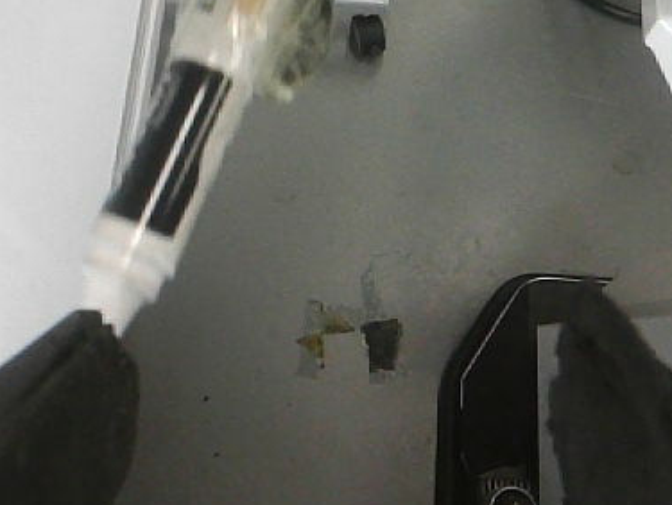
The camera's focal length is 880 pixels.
Give an estimate of the distance between the point at 172,453 and the taped marker located at 206,110. Report lengths in inches.
40.3 inches.
Estimate depth: the taped marker located at 206,110. Report lengths in inches.
5.5 inches.
Camera-to-point at 29,256 range? Report lengths in inches.
17.0 inches.
Find out if the point at 285,330 is farther than 88 inches from the camera
No.
What distance is the point at 36,375 from the camera at? Report lengths in inches.
3.8 inches.
For this image, determine the depth of the point at 520,389. Report lengths in inches.
38.8 inches.
Estimate depth: the point at 285,190. Report lengths in inches.
47.4 inches.
